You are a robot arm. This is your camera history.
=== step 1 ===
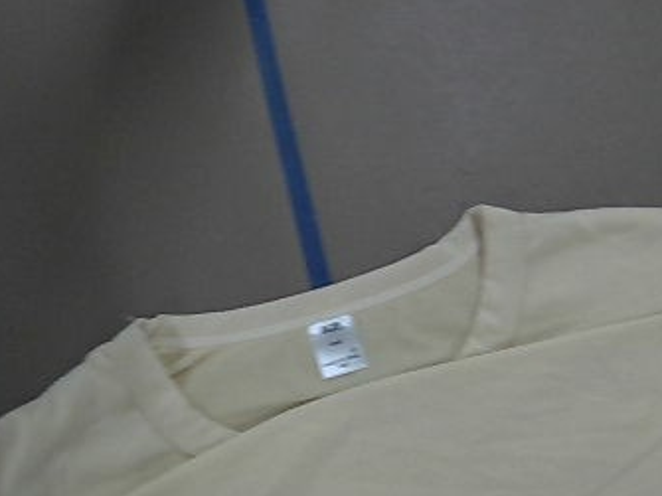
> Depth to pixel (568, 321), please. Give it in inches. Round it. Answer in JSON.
{"answer_in": 16}
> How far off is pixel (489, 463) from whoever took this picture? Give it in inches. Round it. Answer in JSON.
{"answer_in": 16}
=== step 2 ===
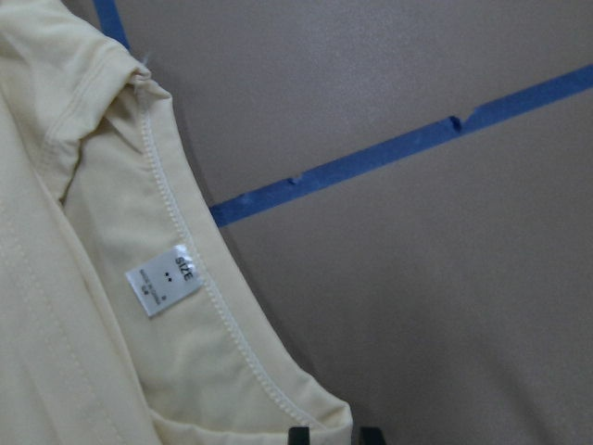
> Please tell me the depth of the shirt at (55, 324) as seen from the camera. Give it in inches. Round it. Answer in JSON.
{"answer_in": 7}
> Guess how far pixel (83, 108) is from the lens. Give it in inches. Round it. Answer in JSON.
{"answer_in": 8}
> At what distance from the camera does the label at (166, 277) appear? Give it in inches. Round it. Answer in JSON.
{"answer_in": 7}
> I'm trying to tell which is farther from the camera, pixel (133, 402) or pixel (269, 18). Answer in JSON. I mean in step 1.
{"answer": "pixel (269, 18)"}
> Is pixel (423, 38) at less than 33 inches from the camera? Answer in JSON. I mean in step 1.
{"answer": true}
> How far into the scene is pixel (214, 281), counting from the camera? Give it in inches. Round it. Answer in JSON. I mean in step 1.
{"answer_in": 17}
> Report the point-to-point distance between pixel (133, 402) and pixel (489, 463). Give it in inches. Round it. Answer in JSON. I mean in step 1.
{"answer_in": 6}
